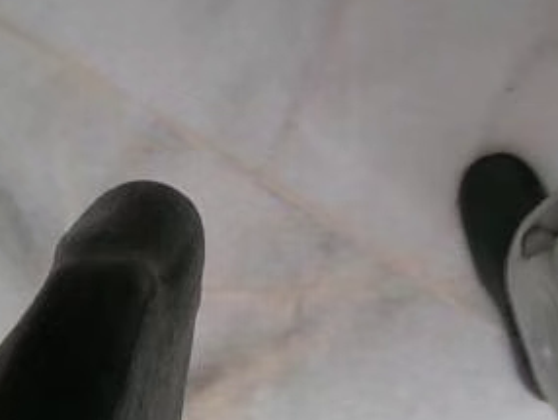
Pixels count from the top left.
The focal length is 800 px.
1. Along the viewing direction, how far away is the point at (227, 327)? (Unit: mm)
Roughly 636 mm.
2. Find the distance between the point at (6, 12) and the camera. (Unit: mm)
Roughly 649 mm.
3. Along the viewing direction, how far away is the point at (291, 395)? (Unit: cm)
Roughly 63.0 cm.
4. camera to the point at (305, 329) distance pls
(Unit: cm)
Roughly 62.3 cm.
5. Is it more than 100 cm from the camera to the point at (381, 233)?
No.
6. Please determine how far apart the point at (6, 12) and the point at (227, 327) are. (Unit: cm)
Roughly 30.9 cm.
